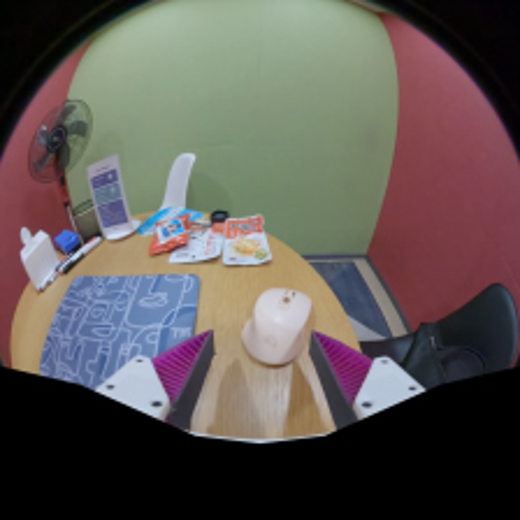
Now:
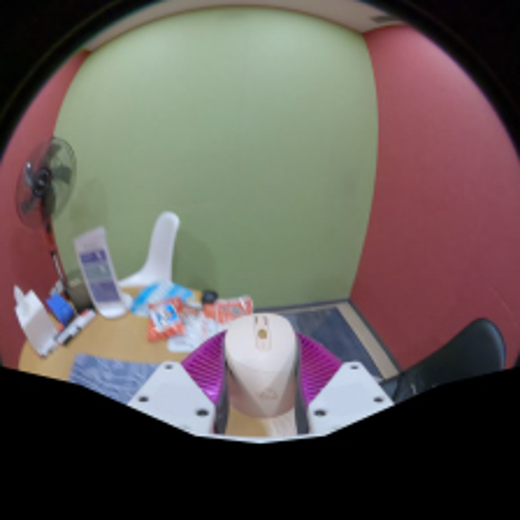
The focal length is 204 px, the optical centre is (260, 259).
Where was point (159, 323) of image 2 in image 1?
[163, 237]
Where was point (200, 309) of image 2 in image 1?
[208, 226]
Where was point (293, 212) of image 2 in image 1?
[313, 158]
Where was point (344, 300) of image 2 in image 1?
[361, 256]
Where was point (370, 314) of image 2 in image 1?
[386, 272]
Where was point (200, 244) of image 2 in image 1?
[217, 186]
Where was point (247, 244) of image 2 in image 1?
[265, 187]
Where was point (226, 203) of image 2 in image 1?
[244, 145]
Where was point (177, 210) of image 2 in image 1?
[194, 150]
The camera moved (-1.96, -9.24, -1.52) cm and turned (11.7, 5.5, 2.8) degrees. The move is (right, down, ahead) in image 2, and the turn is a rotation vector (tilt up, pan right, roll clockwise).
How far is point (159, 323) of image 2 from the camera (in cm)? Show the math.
Same point in image 1: (163, 237)
Lens distortion: too large to triangulate
Depth ≈ 36.1 cm
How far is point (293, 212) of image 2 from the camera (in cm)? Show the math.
Same point in image 1: (313, 158)
Lens distortion: too large to triangulate
Depth ≈ 119.9 cm
